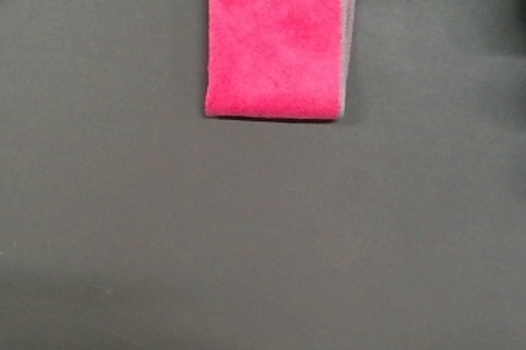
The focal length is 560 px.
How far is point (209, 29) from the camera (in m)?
0.495
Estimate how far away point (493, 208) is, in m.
0.505
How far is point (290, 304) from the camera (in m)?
0.537
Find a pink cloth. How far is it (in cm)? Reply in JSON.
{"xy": [278, 26], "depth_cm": 47.6}
